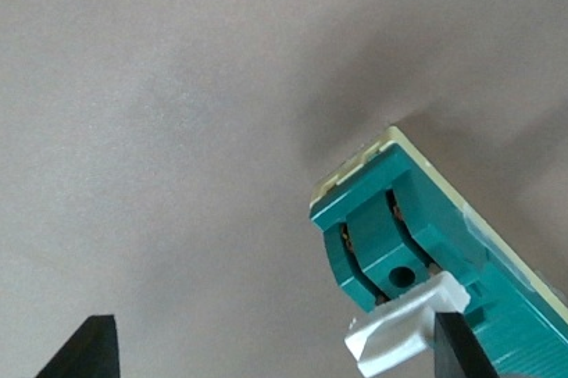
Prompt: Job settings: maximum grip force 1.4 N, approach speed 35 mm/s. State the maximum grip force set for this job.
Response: 1.4 N

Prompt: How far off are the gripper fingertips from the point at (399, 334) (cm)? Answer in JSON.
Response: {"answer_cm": 3.7}

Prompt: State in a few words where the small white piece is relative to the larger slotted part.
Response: Against the slotted part's lower end

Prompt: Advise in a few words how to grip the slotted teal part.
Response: Hold its solid sides gently, avoiding the white piece

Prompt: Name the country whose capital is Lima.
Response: Peru

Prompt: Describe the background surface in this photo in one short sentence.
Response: It is a plain, smooth grey surface.

